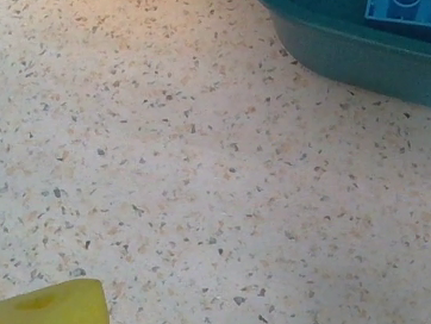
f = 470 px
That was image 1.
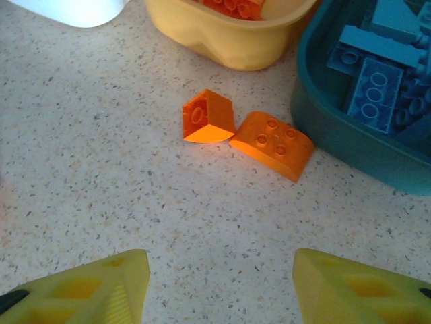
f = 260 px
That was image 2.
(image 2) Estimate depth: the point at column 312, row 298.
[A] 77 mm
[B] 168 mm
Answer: [A]
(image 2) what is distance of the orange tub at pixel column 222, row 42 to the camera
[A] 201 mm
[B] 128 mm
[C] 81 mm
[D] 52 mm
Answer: [A]
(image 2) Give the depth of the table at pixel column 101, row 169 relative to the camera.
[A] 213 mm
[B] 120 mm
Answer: [A]
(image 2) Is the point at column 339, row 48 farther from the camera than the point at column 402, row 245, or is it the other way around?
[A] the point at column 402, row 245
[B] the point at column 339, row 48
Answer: [B]
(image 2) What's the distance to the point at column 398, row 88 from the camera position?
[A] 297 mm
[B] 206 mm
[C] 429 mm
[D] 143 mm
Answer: [B]
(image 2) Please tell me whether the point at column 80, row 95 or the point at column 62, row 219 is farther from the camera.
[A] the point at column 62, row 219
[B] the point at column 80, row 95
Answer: [B]
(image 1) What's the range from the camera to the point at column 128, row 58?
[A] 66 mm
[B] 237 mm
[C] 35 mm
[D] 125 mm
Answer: [B]
